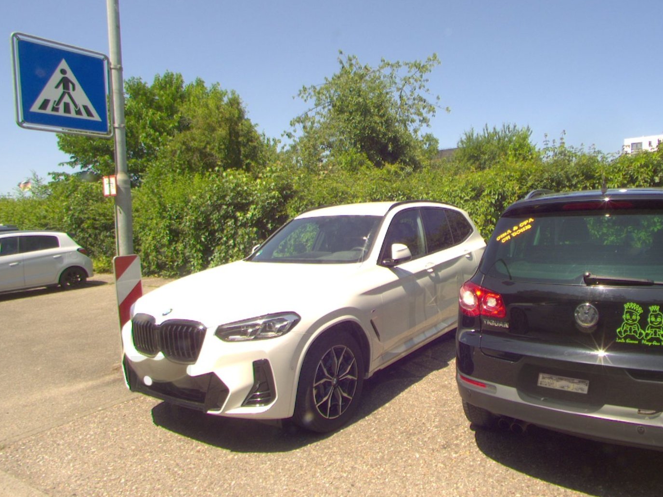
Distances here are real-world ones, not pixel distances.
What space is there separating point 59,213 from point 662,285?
18870 mm

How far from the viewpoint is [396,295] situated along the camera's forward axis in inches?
163

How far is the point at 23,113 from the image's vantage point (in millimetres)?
4650

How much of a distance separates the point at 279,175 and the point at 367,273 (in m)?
7.46

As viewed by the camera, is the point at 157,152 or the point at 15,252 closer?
the point at 15,252

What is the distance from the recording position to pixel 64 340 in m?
6.92

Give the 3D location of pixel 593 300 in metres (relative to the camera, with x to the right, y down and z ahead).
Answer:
(1.31, 0.25, 2.24)

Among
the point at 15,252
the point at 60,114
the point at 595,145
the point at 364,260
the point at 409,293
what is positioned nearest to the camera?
the point at 364,260

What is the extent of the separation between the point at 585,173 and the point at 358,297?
5.26 metres

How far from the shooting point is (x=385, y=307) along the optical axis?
3973 mm

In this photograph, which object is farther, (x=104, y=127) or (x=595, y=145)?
(x=595, y=145)

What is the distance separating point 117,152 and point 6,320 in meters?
19.2

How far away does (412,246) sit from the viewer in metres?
4.70

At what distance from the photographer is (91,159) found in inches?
1045

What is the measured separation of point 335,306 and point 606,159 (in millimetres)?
6957

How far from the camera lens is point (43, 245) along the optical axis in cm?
1307

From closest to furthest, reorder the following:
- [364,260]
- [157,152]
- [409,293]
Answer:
[364,260] → [409,293] → [157,152]

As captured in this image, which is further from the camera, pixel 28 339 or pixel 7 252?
pixel 7 252

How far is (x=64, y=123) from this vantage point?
4.81 meters

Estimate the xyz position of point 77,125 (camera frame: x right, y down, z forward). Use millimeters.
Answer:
(-2452, -1153, 4888)

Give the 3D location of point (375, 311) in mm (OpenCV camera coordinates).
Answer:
(365, 493, 3817)

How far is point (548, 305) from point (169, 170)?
812 inches

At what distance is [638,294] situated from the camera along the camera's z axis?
206 centimetres
